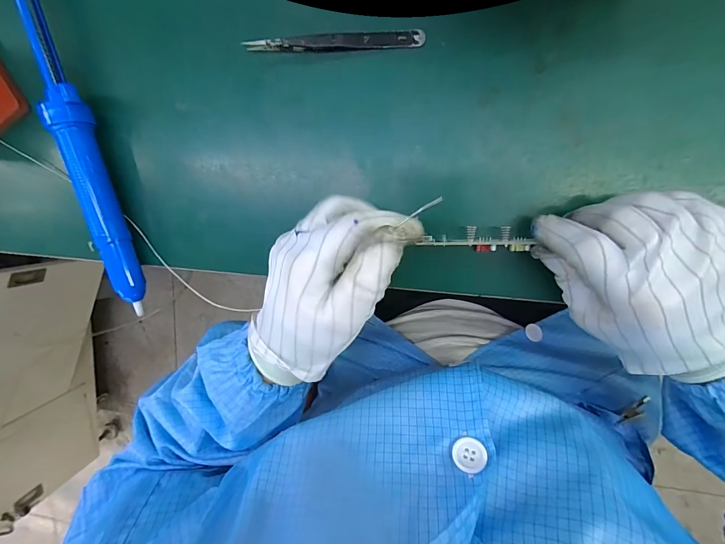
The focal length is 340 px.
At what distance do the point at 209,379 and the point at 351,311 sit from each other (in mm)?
122

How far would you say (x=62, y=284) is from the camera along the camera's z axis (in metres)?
0.831

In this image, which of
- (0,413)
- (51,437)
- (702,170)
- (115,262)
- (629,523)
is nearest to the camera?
(629,523)

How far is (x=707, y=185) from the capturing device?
9.11 inches

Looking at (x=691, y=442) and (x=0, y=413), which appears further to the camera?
(x=0, y=413)

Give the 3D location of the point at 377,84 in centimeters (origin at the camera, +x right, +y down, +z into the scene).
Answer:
(1.1, -13.9, 24.8)

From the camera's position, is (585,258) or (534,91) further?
(534,91)

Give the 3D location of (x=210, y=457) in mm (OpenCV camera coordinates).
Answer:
(-119, 145, 263)

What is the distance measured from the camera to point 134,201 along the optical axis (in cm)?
29.7

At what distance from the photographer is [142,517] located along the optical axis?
22.5cm

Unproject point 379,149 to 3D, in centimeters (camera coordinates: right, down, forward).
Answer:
(1.3, -9.4, 25.8)

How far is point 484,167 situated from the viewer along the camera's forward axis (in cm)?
25.0

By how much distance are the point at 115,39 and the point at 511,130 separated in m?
0.324

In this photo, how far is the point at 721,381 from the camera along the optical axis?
0.660 ft

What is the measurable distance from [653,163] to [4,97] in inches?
20.80

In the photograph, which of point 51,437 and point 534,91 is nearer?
point 534,91

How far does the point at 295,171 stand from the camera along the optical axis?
0.893 ft

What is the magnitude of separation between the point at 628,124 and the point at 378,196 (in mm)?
179

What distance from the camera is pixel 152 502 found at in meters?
0.238

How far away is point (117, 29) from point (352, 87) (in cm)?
20.5

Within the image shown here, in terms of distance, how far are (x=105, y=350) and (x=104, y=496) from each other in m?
1.207

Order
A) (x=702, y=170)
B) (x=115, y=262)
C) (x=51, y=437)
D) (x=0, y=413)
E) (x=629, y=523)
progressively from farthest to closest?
1. (x=51, y=437)
2. (x=0, y=413)
3. (x=115, y=262)
4. (x=702, y=170)
5. (x=629, y=523)

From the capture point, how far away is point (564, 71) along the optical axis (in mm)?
232
